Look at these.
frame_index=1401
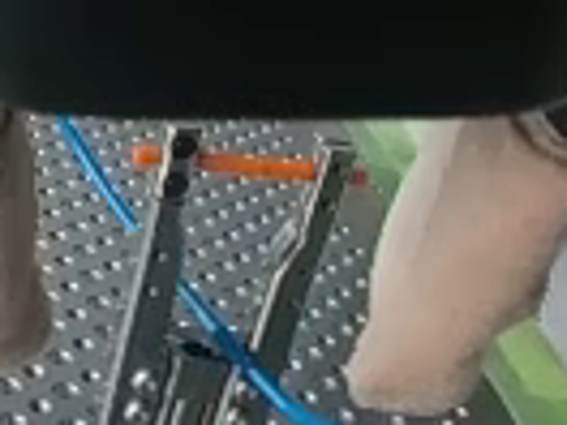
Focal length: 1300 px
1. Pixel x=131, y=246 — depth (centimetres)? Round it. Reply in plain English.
As far as I can tell, pixel x=131, y=246 is 53 centimetres from the camera.
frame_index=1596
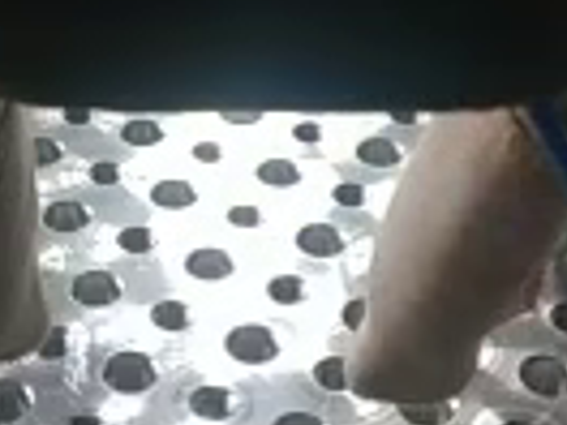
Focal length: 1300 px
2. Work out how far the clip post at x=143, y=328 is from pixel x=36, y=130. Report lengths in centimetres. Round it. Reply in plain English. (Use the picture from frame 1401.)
The distance separating the clip post at x=143, y=328 and pixel x=36, y=130 is roughly 40 centimetres.
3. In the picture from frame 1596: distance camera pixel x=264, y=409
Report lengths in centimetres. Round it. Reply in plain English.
Pixel x=264, y=409 lies at roughly 19 centimetres from the camera.
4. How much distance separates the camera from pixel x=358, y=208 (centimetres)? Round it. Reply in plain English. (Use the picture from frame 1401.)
Pixel x=358, y=208 has a depth from the camera of 63 centimetres.
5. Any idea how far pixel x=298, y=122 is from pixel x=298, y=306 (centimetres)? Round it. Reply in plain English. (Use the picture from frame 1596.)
A string stretched from pixel x=298, y=122 to pixel x=298, y=306 would measure 5 centimetres.
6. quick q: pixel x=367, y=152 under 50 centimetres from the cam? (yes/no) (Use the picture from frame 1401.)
no
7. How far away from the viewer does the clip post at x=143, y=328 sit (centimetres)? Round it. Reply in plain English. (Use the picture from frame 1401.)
Measured from the camera, the clip post at x=143, y=328 is 22 centimetres away.
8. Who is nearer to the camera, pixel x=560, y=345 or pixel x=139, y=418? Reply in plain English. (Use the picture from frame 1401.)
Comparing pixel x=560, y=345 with pixel x=139, y=418, the nearer to the camera is pixel x=139, y=418.
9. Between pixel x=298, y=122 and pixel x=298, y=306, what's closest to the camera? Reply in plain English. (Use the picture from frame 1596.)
Between pixel x=298, y=306 and pixel x=298, y=122, the nearer to the camera turns out to be pixel x=298, y=306.
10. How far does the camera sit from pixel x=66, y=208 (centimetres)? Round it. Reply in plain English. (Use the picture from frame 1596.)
The depth of pixel x=66, y=208 is 23 centimetres.
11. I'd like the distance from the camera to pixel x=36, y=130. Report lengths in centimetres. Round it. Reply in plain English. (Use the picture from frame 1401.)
The range from the camera to pixel x=36, y=130 is 61 centimetres.
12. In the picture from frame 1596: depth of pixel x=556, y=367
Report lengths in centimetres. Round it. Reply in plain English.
Pixel x=556, y=367 is at a depth of 20 centimetres.
